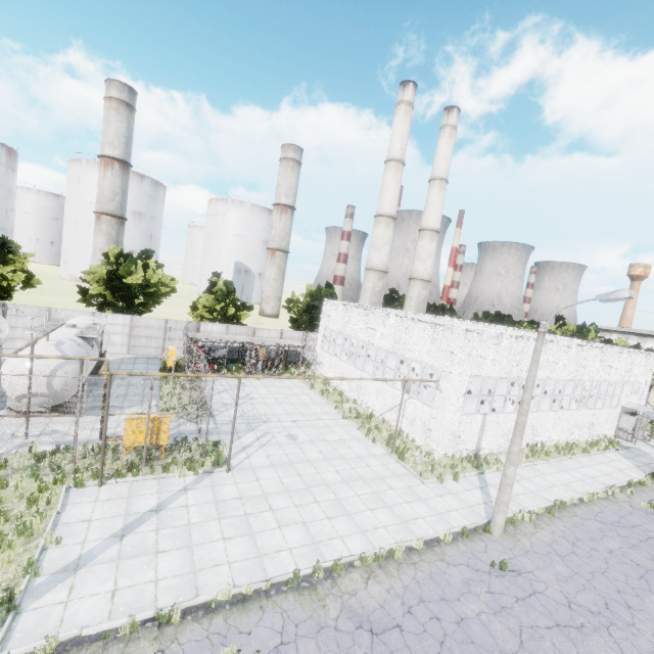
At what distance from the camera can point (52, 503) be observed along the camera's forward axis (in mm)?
11344

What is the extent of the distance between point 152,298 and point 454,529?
34.2m

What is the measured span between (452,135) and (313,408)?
36793mm

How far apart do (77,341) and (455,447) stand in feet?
74.4

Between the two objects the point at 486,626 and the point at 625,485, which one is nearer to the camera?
the point at 486,626

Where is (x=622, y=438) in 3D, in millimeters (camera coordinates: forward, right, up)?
(28812, 26066, -9859)

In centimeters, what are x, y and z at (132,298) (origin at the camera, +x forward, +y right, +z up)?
(3281, -1953, 282)

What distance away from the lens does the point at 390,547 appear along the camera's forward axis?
11562mm

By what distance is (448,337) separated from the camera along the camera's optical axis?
19.6 meters

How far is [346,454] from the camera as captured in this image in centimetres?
1831

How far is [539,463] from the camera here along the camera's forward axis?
21125mm

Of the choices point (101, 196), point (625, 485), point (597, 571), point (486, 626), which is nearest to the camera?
point (486, 626)

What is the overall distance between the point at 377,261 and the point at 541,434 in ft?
75.5

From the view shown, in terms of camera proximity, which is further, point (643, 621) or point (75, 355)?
point (75, 355)

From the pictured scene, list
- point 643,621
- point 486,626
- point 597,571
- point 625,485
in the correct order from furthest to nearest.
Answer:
1. point 625,485
2. point 597,571
3. point 643,621
4. point 486,626

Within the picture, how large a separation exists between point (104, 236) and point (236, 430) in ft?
215

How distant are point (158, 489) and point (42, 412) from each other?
9315 millimetres

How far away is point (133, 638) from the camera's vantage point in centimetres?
770

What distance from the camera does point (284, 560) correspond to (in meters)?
10.6

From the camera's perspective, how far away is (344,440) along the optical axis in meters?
19.9

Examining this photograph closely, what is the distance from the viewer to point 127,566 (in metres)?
9.50

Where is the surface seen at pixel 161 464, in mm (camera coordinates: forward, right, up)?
(14555, -7346, -6118)

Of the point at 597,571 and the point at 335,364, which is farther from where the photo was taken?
the point at 335,364
